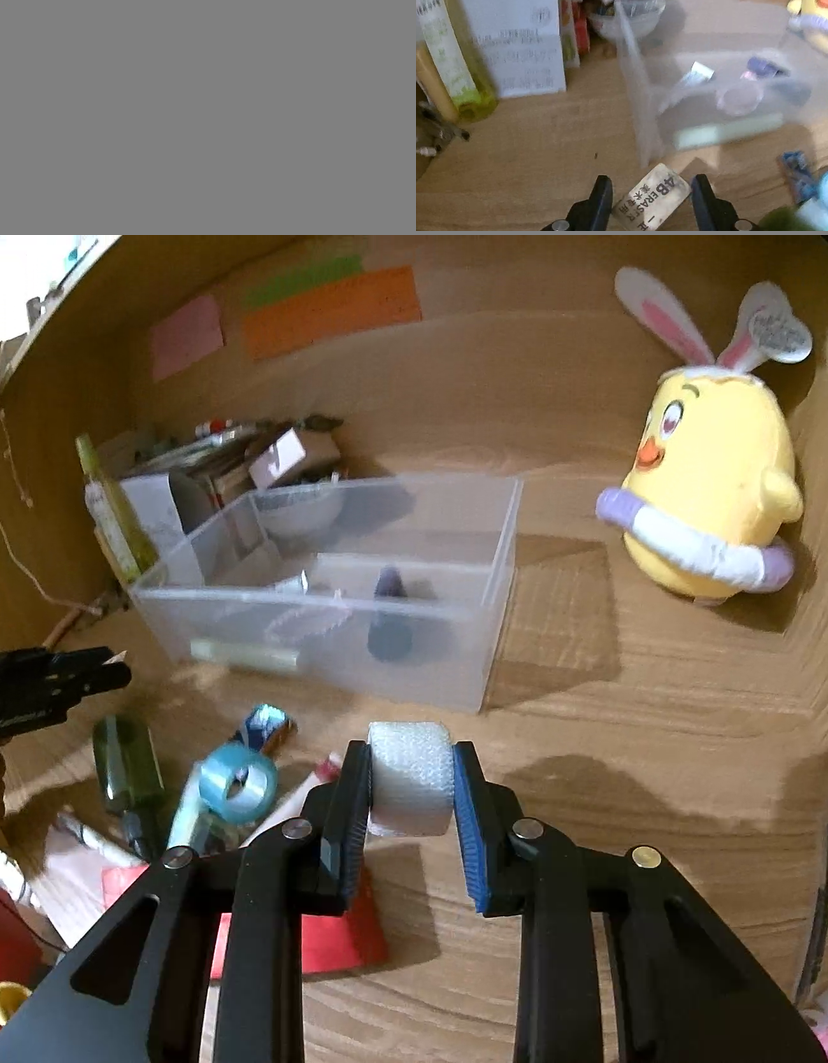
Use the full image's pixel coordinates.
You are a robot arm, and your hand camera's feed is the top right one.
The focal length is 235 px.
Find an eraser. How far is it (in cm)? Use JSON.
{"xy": [651, 206], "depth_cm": 11.7}
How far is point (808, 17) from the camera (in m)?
0.31
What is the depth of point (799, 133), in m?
0.21
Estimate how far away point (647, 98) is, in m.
0.13
